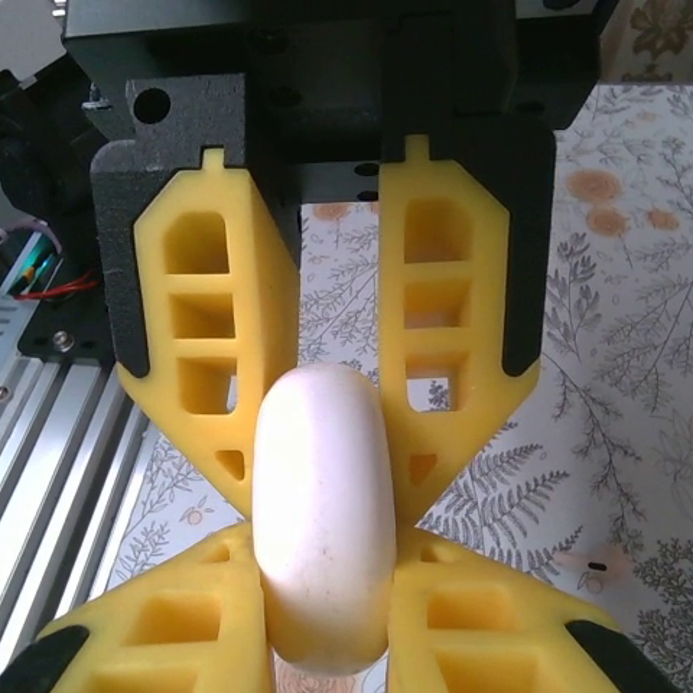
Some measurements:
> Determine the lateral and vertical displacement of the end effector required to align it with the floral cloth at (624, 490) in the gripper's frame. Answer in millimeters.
right: 160 millimeters, then down: 120 millimeters
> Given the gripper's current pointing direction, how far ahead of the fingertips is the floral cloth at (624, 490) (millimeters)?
about 163 millimeters
